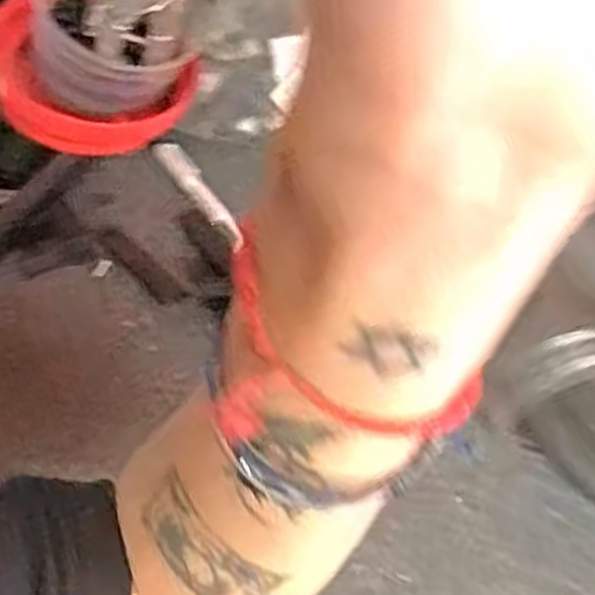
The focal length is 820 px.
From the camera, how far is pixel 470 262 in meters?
0.12

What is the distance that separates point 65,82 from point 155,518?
345 mm

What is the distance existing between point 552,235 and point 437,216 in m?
0.03

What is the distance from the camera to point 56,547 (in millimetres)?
253

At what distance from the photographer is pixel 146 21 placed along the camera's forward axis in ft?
1.64

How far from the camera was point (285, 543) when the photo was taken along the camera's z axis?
0.721 feet

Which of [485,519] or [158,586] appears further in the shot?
[485,519]

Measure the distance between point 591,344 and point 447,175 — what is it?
0.32m

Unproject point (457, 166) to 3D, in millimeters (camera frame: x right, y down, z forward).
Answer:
(19, -17, 106)

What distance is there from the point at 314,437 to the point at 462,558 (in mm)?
276

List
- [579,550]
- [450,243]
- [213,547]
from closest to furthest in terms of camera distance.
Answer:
[450,243]
[213,547]
[579,550]

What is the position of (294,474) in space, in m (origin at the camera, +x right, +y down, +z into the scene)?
(-0.002, 0.037, 0.183)

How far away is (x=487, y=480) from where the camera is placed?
1.475 ft

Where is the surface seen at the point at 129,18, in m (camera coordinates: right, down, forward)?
(-0.107, -0.178, 0.498)

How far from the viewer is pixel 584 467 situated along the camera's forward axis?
45.9cm

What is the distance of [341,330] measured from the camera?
0.477 feet

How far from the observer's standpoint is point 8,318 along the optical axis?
46.3 cm

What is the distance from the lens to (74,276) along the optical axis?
48.9cm

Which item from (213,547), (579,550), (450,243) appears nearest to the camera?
(450,243)

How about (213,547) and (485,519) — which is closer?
(213,547)

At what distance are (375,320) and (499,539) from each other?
0.32 metres

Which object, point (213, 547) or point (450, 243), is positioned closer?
point (450, 243)

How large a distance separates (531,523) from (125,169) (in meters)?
0.33
